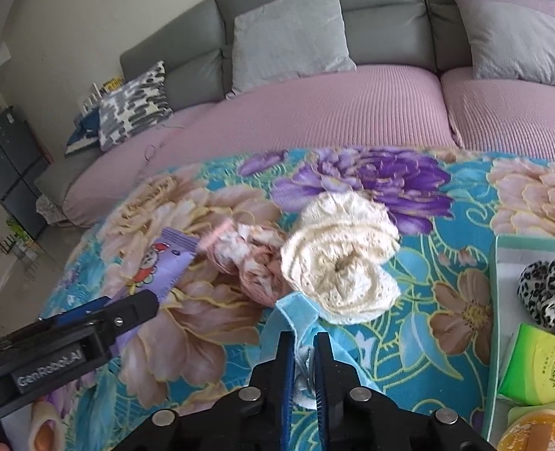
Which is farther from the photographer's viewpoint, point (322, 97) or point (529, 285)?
point (322, 97)

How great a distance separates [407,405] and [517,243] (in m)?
0.14

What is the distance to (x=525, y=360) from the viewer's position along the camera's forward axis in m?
0.10

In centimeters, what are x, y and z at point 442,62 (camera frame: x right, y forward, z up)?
(48.4, 64.8, 53.1)

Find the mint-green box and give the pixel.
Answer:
(499, 309)

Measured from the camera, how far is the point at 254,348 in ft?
0.65

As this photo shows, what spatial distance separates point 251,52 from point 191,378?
88.0cm

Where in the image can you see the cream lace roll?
(341, 268)

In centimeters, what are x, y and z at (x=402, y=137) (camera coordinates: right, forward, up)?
(18.3, 37.7, 13.9)

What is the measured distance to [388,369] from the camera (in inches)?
5.97

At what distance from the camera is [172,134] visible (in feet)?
2.85

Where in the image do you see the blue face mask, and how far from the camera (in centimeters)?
(291, 323), 11.8 centimeters

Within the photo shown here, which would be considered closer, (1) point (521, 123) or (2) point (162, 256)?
(2) point (162, 256)

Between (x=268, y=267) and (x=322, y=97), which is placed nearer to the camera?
(x=268, y=267)

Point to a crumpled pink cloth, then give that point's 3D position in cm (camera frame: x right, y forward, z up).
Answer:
[257, 264], at (-1.6, 22.1, -3.1)

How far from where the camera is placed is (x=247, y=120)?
58.5 cm

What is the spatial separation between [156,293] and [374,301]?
139mm

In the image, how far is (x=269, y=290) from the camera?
0.683 ft

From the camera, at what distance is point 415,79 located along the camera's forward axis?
1.850 feet

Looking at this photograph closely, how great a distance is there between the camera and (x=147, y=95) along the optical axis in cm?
106.8

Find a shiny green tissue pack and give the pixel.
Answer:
(546, 364)

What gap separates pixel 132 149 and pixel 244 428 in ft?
3.39
